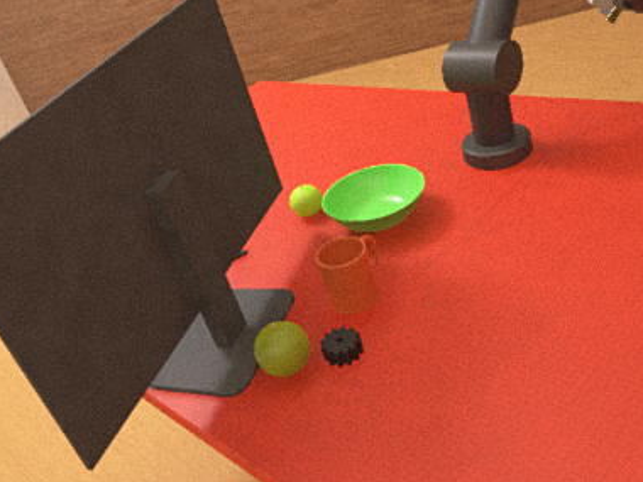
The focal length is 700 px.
Q1. What's farther from the viewpoint: the mug at <352, 278> or the bowl at <374, 197>?
A1. the bowl

Q2. Out of the spot at pixel <88, 372> and the spot at pixel <239, 328>, which is closer in?
A2. the spot at pixel <88, 372>

Q3. Give the depth of the spot at pixel <308, 168> relative to the camera. (Unit: cm)
A3. approx. 144.5 centimetres

